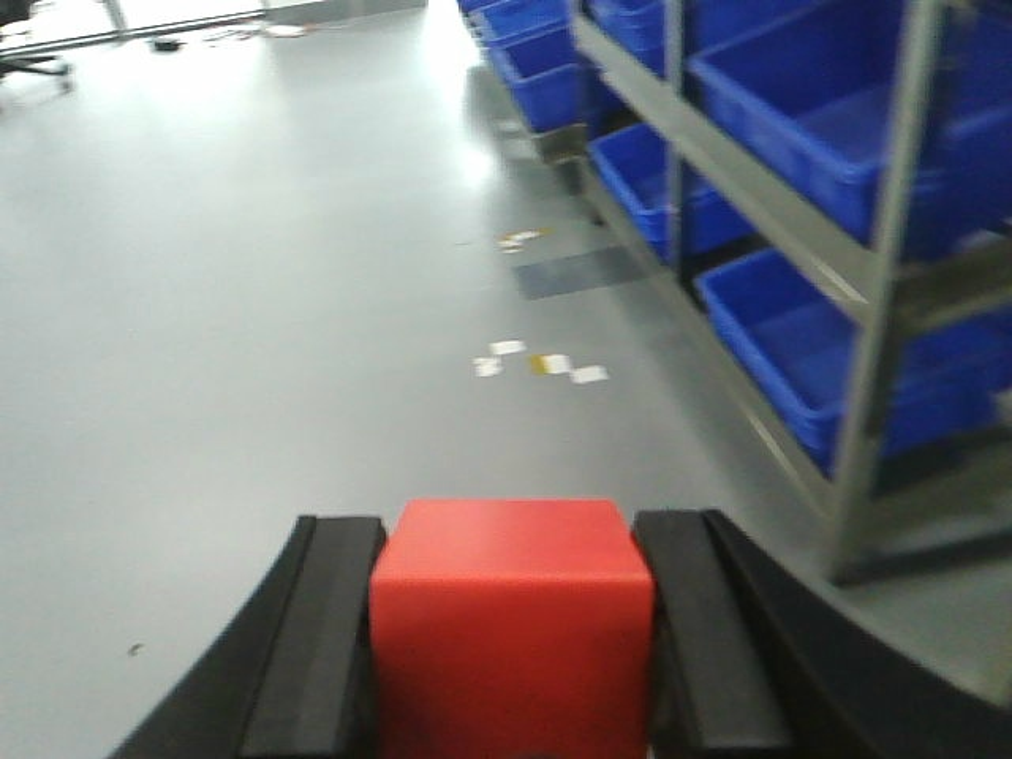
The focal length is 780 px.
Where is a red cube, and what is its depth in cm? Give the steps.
Location: (511, 607)
Edge pixels: (372, 629), (650, 629)
Span in the image = 650 - 372 = 278 px
Real span: about 3.4 cm
Distance from the camera = focal length * real span / span in the image = 780 * 3.4 / 278 = 9.5 cm
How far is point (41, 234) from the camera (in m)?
2.349
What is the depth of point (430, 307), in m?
1.855
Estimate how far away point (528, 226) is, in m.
2.543
